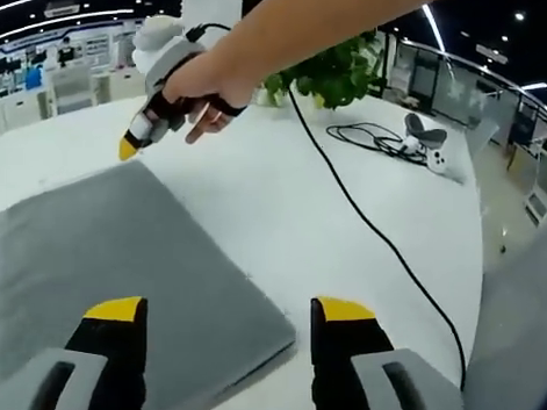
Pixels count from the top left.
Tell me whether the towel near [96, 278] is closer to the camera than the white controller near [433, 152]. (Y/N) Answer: Y
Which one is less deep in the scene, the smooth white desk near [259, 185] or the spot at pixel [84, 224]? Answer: the spot at pixel [84, 224]
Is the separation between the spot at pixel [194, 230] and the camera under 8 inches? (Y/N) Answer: N
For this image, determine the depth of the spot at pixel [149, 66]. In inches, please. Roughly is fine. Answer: 9 inches
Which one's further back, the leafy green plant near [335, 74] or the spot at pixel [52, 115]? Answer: the spot at pixel [52, 115]
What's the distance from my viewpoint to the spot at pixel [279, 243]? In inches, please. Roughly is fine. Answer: 11 inches
